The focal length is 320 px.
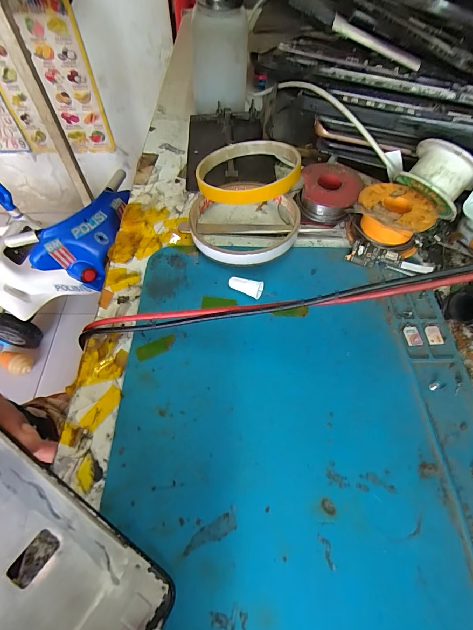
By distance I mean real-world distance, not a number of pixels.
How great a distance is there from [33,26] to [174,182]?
130.2 centimetres

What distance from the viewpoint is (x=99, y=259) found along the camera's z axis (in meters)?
0.86

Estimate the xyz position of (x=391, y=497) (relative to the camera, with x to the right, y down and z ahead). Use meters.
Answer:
(0.074, 0.087, 0.151)

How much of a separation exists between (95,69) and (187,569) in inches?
60.98

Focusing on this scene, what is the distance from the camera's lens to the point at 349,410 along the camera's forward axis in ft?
0.57

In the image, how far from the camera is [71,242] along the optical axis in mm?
831

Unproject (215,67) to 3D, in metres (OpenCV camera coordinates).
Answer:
(-0.020, -0.240, 0.306)

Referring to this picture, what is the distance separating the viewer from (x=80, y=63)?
116.4 cm

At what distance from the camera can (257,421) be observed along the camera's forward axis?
168mm

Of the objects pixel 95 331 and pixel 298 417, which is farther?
pixel 95 331

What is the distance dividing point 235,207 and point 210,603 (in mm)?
244

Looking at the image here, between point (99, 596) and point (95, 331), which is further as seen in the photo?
point (95, 331)

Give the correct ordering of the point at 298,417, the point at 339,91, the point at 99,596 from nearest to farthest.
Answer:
1. the point at 99,596
2. the point at 298,417
3. the point at 339,91

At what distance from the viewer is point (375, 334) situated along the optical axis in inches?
7.80

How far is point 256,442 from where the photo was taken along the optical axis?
162 millimetres

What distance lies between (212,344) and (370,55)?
27.7 cm

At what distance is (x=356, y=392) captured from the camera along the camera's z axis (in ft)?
0.59

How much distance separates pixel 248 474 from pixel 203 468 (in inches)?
0.87

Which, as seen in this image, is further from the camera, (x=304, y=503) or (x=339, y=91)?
(x=339, y=91)

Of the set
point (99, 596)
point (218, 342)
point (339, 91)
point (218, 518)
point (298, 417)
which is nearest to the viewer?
point (99, 596)

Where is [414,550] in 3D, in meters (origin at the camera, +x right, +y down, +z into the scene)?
(0.079, 0.104, 0.140)

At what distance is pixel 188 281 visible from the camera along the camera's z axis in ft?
0.72

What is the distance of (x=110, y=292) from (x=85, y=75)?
55.48 inches
